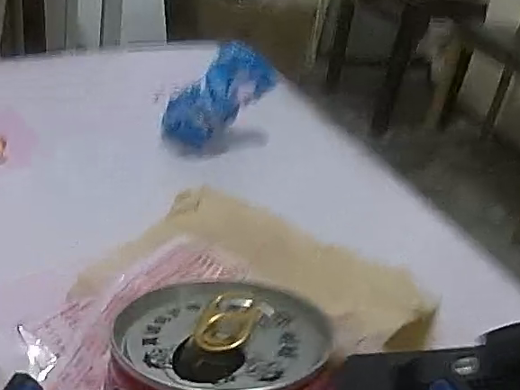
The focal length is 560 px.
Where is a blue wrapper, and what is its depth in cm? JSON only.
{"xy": [236, 76], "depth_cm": 38.7}
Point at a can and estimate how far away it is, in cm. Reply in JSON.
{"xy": [181, 344], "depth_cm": 13.7}
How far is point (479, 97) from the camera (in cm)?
165.4
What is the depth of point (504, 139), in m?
1.635
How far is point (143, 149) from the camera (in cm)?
39.6
